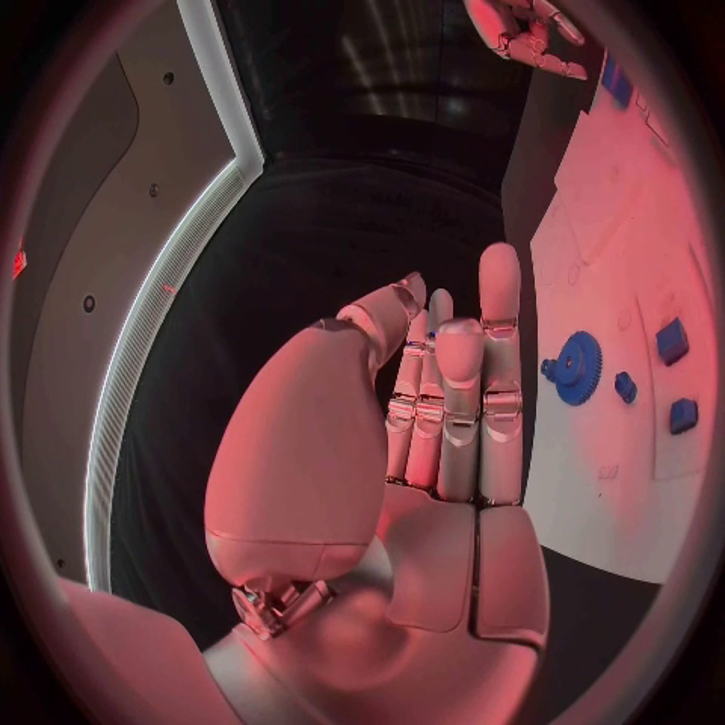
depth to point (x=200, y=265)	1.057 m
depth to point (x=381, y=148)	0.906 m
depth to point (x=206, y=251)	1.088 m
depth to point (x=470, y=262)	0.698 m
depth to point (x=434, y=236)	0.759 m
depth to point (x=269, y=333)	0.786 m
